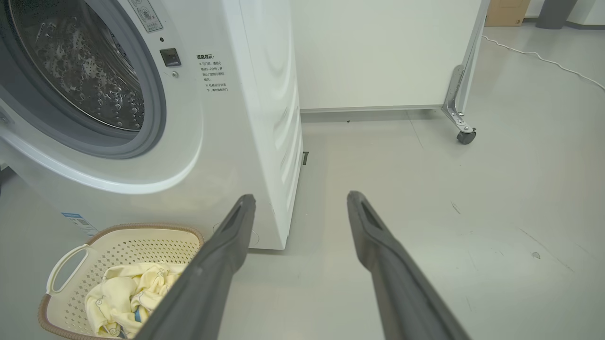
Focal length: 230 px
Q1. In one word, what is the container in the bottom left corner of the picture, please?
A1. Basket

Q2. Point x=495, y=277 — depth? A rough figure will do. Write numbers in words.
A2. five hundred one millimetres

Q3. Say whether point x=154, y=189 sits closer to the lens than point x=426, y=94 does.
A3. yep

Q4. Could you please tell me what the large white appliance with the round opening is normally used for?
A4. It is normally used for washing clothes.

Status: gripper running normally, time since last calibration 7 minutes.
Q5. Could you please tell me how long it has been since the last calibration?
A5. 7 minutes

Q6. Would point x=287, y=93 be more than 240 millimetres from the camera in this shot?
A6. yep

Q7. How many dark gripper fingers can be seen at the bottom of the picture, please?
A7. Two gripper fingers

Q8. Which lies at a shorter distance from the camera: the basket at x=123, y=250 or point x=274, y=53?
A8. point x=274, y=53

